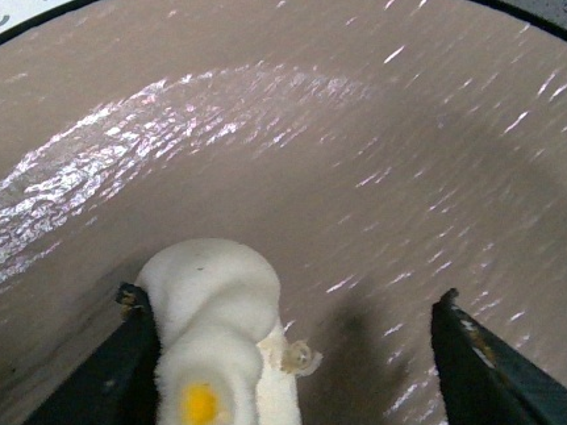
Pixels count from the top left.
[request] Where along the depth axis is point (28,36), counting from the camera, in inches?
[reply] about 5.1 inches
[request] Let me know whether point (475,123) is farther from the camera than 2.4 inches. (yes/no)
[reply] yes
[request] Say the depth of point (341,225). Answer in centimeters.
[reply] about 13.1 centimeters
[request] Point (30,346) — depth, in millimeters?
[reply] about 117 millimeters
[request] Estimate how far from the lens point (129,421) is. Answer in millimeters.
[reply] about 75 millimeters
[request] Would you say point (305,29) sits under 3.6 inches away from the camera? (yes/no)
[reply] no
